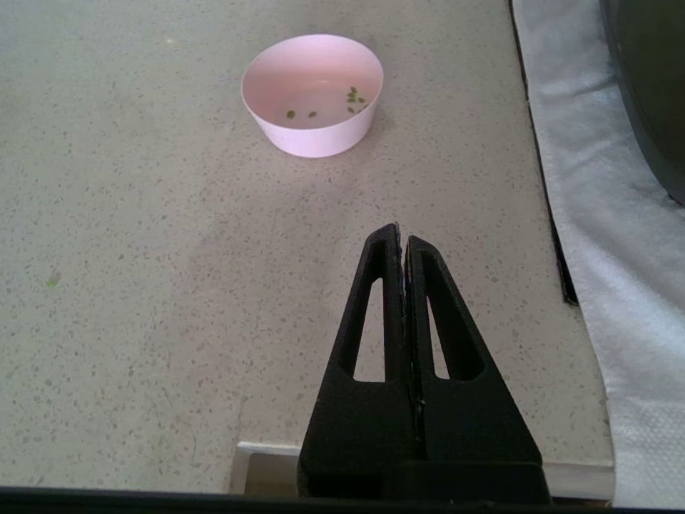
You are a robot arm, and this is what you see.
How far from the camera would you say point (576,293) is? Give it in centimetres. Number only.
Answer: 33.0
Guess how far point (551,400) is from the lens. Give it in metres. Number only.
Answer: 0.296
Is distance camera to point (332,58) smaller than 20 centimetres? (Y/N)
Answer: N.
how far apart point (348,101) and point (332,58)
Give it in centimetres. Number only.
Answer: 4.3
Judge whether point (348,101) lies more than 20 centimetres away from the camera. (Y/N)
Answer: Y.
